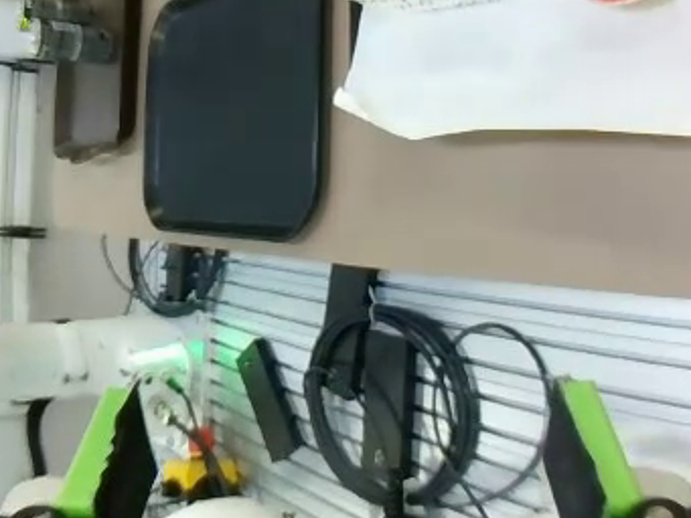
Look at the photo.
Which one is more in the foreground, the point at x=236, y=401 or the point at x=7, y=466? Return JSON.
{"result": "point at x=236, y=401"}
Farther one, the point at x=392, y=314 or the point at x=165, y=294? Return JSON.
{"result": "point at x=165, y=294"}
Distance of the point at x=300, y=371 from the lens? Use centimeters. Return JSON.
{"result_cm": 89.1}
Estimate how far from the lens the point at x=341, y=296 is. Use centimeters. Return JSON.
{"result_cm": 79.0}
